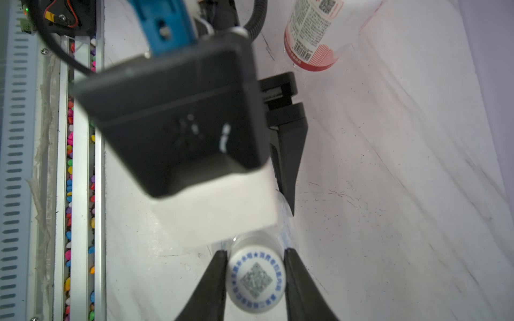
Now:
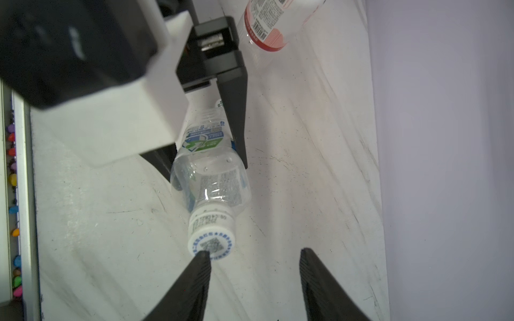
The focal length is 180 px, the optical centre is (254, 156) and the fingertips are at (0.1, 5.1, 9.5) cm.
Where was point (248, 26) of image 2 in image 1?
[289, 49]
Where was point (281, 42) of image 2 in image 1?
[332, 58]
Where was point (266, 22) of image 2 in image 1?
[309, 40]
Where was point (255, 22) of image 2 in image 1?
[296, 43]
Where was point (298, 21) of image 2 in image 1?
[353, 29]
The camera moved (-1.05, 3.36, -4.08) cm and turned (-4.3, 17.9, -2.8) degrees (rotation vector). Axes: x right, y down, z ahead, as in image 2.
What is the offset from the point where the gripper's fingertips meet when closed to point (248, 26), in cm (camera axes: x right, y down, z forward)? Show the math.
In image 1: (289, 49)
Lens distortion: small
Without the rotation = (289, 49) rotated by (4.3, -17.9, 2.8) degrees = (238, 32)
Parallax in x = 238 - 248 = -10 px
Pixels from centre = 238 - 254 = -16 px
Depth = (focal length × move right - pixels from centre × move ahead) / parallax = (180 × (-1.05) - (-16) × (-4.08)) / (-10) = (-189 - 65.28) / (-10) = -254.28 / (-10) = 25.4 cm
Right of the camera ≈ -0.8 cm
Down from the camera ≈ -17.1 cm
Offset = (right, down, depth) - fingertips = (-0.8, -17.1, 25.4) - (0.1, 5.1, 9.5) = (-0.9, -22.2, 15.9) cm
If I closed now, would that point be between the fingertips? no
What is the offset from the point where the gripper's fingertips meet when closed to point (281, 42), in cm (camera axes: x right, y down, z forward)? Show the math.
In image 1: (332, 58)
Lens distortion: small
Without the rotation = (332, 58) rotated by (4.3, -17.9, 2.8) degrees = (278, 51)
Parallax in y = 51 - 42 = 9 px, too small to triangulate
Depth by eye ≈ 25.0 cm
Right of the camera ≈ 3.8 cm
Down from the camera ≈ -14.8 cm
Offset = (right, down, depth) - fingertips = (3.8, -14.8, 25.0) - (0.1, 5.1, 9.5) = (3.7, -19.9, 15.5) cm
If I closed now, would that point be between the fingertips? no
